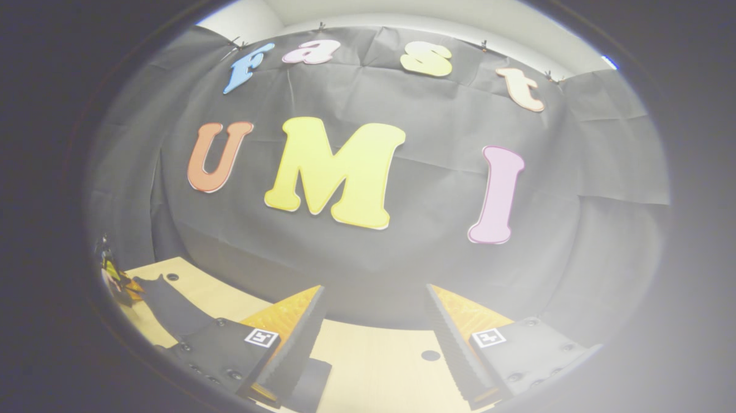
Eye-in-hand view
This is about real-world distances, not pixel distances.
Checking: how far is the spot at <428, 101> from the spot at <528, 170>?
365mm.
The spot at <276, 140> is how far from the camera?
476mm.
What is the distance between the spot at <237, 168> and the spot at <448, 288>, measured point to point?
719mm.
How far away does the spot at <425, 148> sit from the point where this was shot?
448mm.
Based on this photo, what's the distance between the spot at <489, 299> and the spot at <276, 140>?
826mm.
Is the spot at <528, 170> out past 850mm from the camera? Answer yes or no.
No.
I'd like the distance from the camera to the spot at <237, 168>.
483mm.
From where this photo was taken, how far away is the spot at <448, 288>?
456mm.
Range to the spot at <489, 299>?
453mm.
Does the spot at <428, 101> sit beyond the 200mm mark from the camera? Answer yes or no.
Yes.
